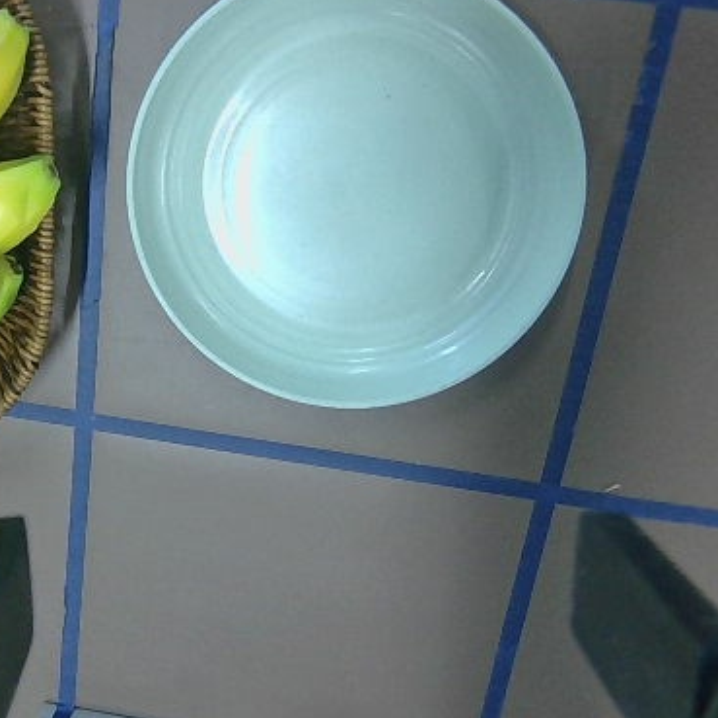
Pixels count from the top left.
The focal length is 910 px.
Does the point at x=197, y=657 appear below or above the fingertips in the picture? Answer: In the picture, the point at x=197, y=657 is below the fingertips.
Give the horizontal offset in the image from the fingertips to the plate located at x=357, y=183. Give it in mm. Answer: 37 mm right, roughly.
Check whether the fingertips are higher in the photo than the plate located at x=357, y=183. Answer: No.
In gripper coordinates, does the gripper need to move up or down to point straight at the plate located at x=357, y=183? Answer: Move the gripper up.
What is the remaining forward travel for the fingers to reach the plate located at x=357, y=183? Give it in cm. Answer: Close to 26.5 cm.
